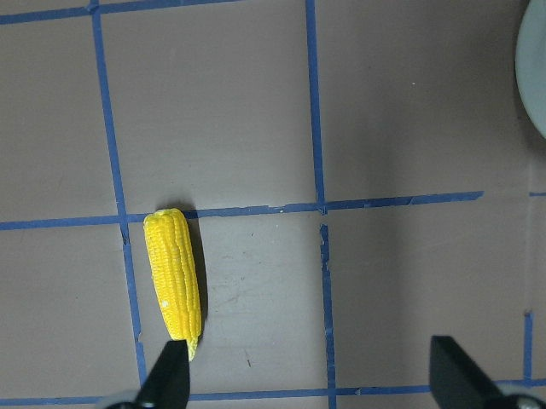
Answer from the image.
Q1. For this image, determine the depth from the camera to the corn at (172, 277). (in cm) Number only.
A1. 44.9

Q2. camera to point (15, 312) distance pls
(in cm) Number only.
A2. 51.3

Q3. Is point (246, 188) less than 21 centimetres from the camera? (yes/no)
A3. No

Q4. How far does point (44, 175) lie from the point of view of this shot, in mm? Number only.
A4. 482

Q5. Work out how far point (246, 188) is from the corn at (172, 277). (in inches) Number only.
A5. 5.2

